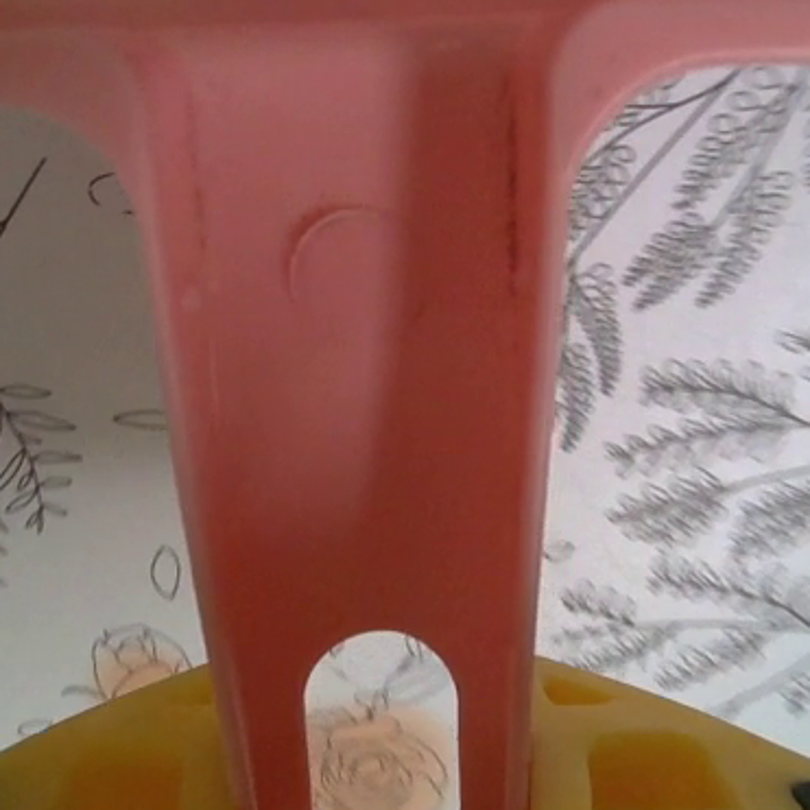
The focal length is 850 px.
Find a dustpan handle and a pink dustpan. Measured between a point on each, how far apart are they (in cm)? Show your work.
Dustpan handle: pixel (350, 215), depth ~ 5.2 cm
Pink dustpan: pixel (346, 68), depth ~ 4.9 cm
Offset across the image ~ 0.8 cm
Depth offset = 5.2 - 4.9 = 0.3 cm
Total distance = sqrt(offset across the image**2 + depth offset**2) = sqrt(0.8**2 + 0.3**2) = 0.9 cm
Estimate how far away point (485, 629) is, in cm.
6.2
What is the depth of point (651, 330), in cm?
10.8
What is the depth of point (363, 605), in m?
0.06
